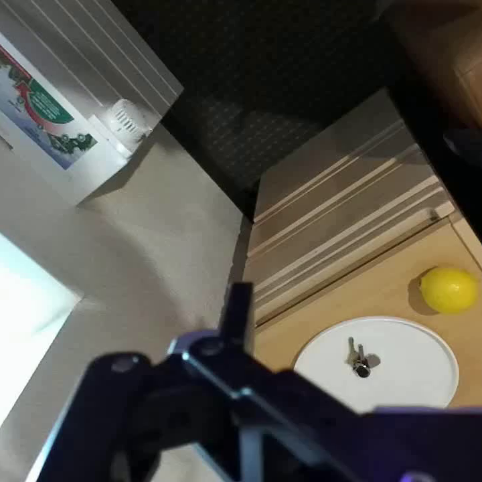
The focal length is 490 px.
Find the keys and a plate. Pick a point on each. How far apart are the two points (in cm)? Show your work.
Keys: at (359, 360), depth ≈ 76.8 cm
Plate: at (416, 362), depth ≈ 78.4 cm
Difference in the image plane ≈ 9.3 cm
Depth difference = 78.4 - 76.8 = 1.6 cm
Straight-line distance = sqrt(difference in the image plane^2 + depth difference^2) = sqrt(9.3^2 + 1.6^2) = 9.4 cm
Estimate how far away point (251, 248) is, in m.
1.03
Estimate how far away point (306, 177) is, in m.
1.15
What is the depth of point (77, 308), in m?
0.70
